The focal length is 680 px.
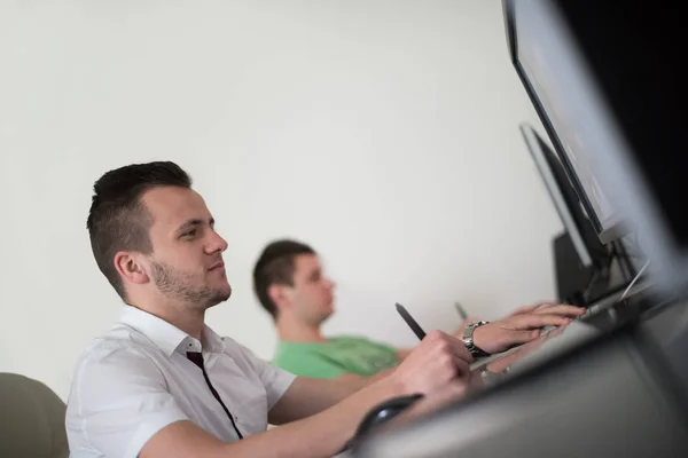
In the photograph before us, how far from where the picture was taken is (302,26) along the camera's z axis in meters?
2.45

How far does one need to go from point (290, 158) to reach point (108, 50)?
669mm

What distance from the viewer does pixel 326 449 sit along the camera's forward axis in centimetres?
74

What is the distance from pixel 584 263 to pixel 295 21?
1.38 metres

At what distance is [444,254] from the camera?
8.18 ft

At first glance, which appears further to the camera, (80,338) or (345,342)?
(345,342)

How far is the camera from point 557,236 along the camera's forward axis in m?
2.49

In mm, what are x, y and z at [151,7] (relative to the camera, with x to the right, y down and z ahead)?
(-617, -713, 2191)

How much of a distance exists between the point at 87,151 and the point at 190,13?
0.65 meters

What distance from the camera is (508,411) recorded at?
0.40m

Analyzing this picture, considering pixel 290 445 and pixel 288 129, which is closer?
pixel 290 445

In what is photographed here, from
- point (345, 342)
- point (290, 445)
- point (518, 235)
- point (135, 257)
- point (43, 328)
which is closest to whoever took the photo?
point (290, 445)

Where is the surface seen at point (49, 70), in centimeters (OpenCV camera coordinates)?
(-83, -45, 192)

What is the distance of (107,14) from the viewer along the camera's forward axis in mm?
2078

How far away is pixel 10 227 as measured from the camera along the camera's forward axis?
176 cm

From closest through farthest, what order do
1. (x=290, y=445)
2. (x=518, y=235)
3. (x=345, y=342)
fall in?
(x=290, y=445)
(x=345, y=342)
(x=518, y=235)

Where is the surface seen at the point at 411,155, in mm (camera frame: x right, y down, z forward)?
(247, -272, 2512)

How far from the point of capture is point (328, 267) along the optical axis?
2.34 metres

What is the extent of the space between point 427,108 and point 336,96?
35cm

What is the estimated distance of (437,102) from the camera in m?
2.56

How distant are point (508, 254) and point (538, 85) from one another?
1.87m

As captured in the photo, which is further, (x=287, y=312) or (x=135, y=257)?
(x=287, y=312)

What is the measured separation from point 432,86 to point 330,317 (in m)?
0.96
